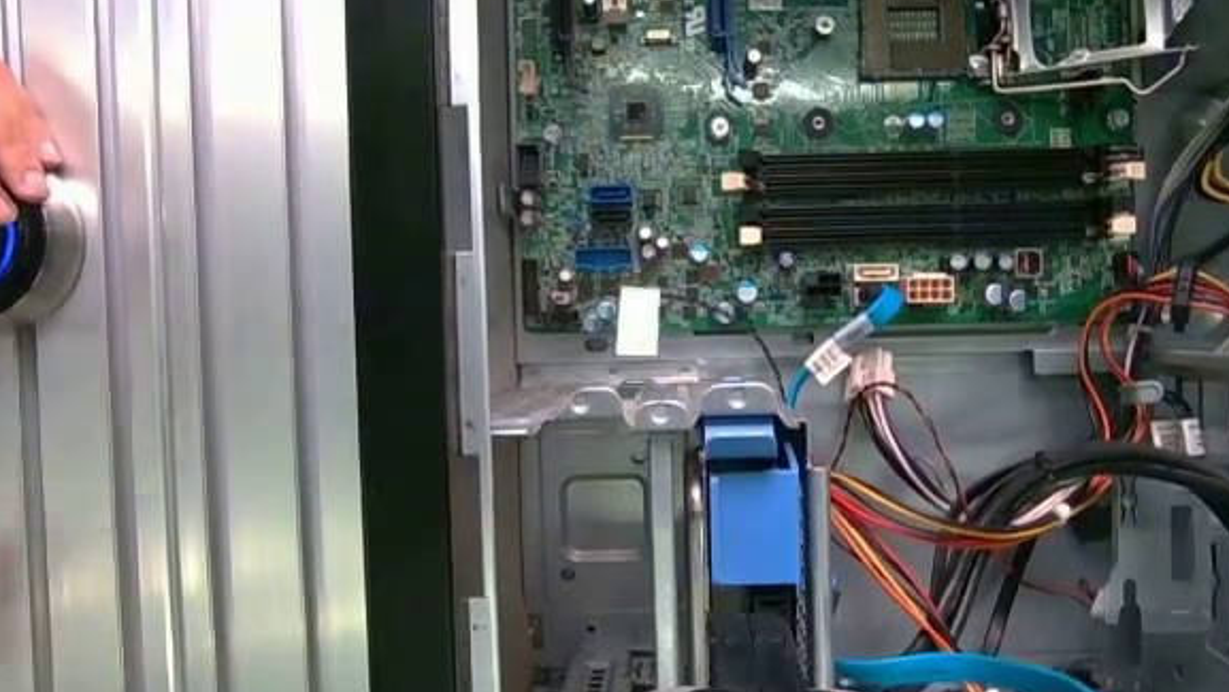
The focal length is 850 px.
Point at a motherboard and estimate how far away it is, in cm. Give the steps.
Position in the image: (793, 99)
Endpoints: (516, 73), (1106, 73)
Size in pixels = 1106 - 516 = 590 px
Real size ~ 22.9 cm
Distance = focal length * real size / size in pixels = 850 * 22.9 / 590 = 33.0 cm
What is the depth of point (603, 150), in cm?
33.4
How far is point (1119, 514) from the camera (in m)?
0.291
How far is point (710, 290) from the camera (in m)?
0.334
